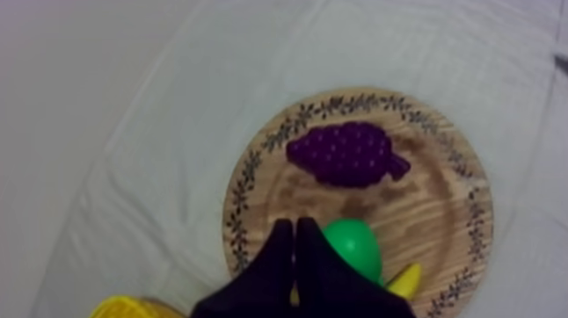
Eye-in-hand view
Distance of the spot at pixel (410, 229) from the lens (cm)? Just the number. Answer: 36.9
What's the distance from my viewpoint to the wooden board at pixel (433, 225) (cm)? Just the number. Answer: 36.2
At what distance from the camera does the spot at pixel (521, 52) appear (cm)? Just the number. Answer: 37.7
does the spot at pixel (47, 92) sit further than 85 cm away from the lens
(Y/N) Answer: N
